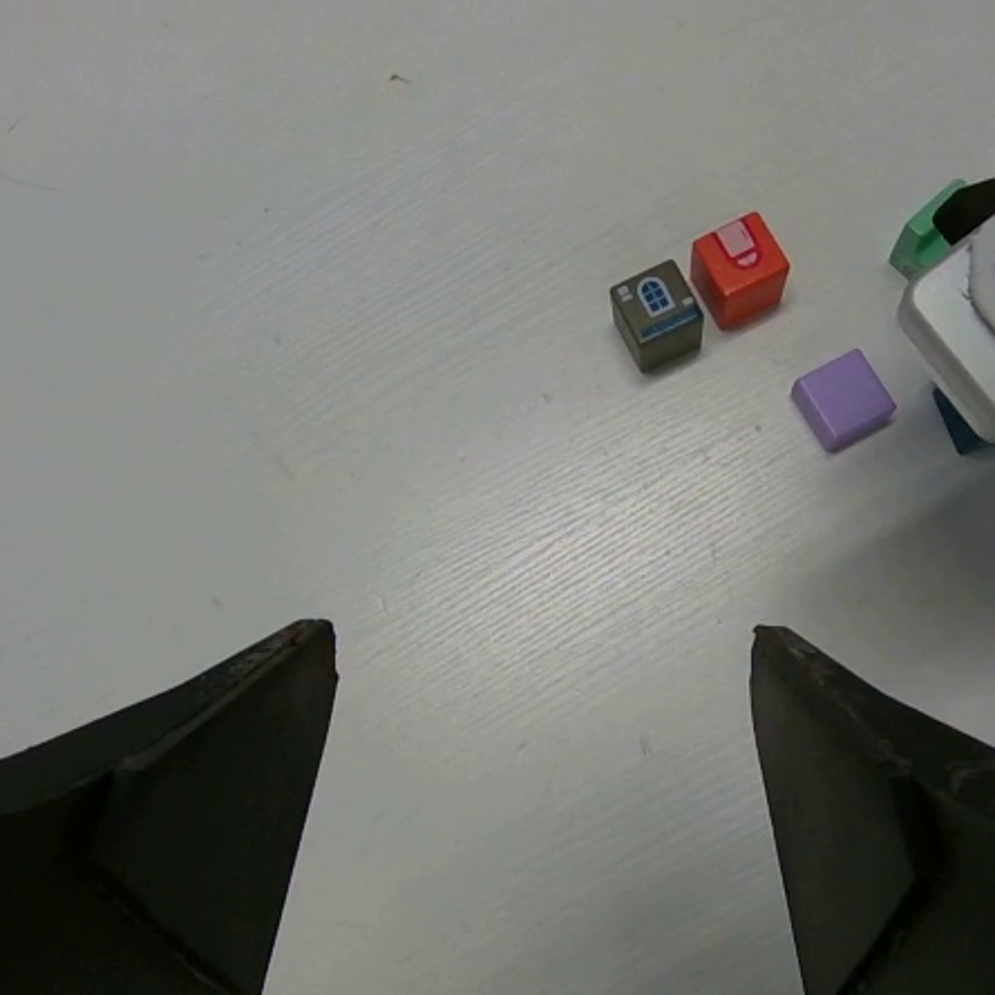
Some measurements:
Q: Exceeds 15 millimetres in width: the red block at x=736, y=262? (yes/no)
A: yes
Q: Exceeds 70 millimetres in width: the purple block at x=846, y=403? (yes/no)
A: no
Q: How far back from the lens is the red block at x=736, y=262?
A: roughly 350 millimetres
